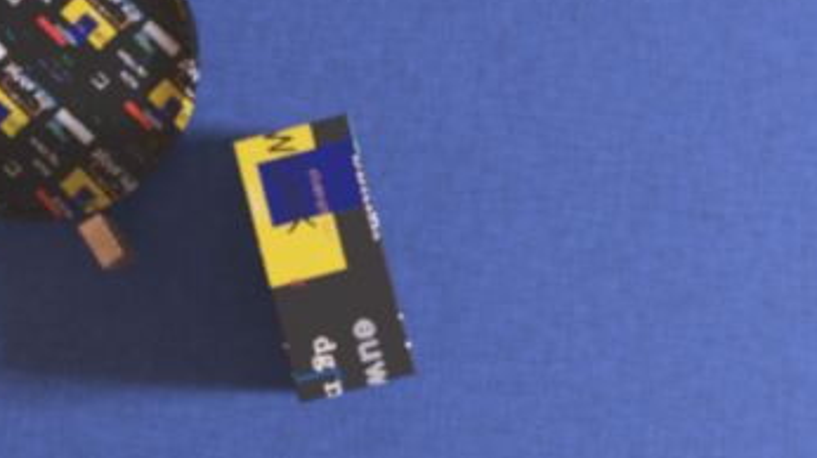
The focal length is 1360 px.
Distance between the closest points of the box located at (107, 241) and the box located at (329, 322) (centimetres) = 7 centimetres
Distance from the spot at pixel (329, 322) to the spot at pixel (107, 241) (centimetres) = 12 centimetres
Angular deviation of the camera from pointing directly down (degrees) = 5°
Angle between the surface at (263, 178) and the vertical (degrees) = 90°
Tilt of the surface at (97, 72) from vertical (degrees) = 90°
